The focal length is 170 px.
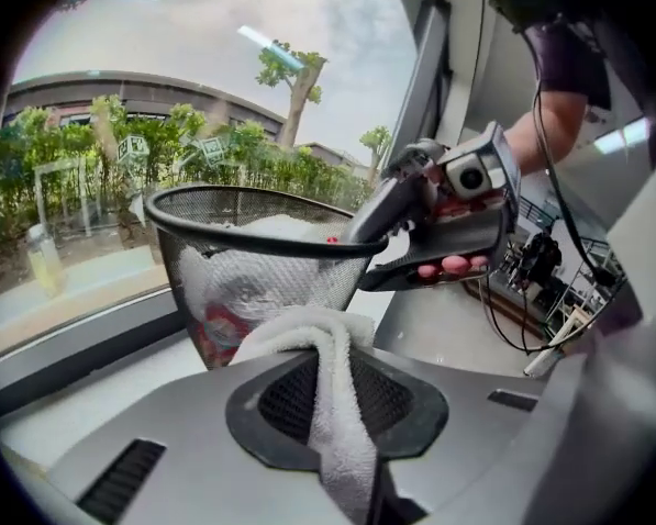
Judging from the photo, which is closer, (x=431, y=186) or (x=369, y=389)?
(x=369, y=389)

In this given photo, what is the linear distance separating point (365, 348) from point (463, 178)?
149 mm

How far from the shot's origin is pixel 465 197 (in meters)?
0.11

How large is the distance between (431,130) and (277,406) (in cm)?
192.3

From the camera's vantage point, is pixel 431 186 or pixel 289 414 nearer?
pixel 289 414

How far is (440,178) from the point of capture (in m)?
0.12

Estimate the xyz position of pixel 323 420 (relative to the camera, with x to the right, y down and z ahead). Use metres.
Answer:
(-0.003, 0.101, 0.081)

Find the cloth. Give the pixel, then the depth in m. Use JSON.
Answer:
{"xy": [329, 397], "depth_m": 0.088}

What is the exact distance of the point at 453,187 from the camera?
0.12m

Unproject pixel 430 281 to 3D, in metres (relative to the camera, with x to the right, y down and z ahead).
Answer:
(0.087, 0.016, 0.128)

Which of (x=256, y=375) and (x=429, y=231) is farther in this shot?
(x=429, y=231)

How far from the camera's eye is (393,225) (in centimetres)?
13.3

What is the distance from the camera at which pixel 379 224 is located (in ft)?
0.41

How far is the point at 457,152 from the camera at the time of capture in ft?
0.34

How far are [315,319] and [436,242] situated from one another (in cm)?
11.8

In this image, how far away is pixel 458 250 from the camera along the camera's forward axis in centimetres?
10.6

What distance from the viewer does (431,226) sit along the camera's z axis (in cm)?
14.4

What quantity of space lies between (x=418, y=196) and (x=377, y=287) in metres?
0.09

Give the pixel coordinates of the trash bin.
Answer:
[251,286]
